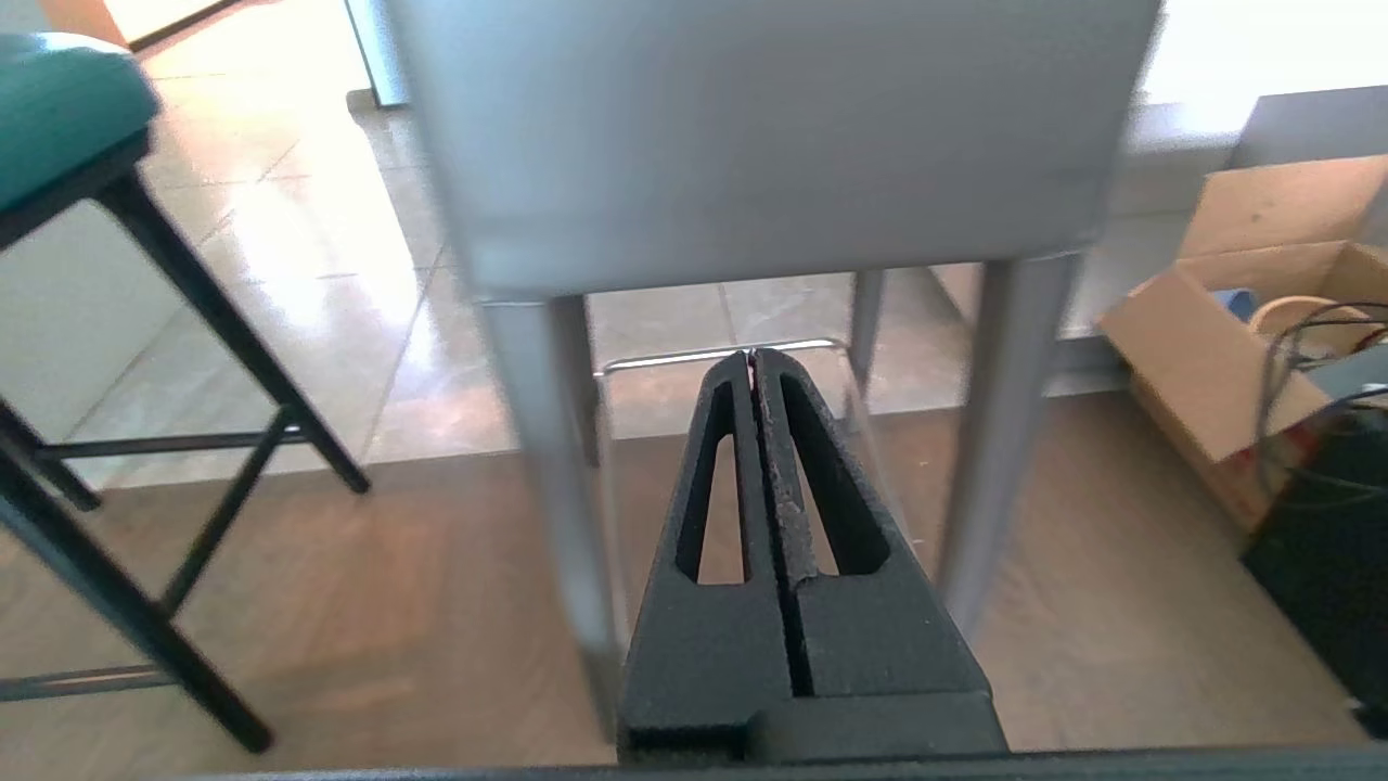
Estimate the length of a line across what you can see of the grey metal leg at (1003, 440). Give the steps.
True size ≈ 5.2 cm
Edge pixels: (960, 430), (1030, 447)
Apparent size = √((1030 - 960)² + (447 - 430)²) = 72 px
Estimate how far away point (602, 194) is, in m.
0.368
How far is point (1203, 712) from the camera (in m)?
0.731
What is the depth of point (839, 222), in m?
0.394
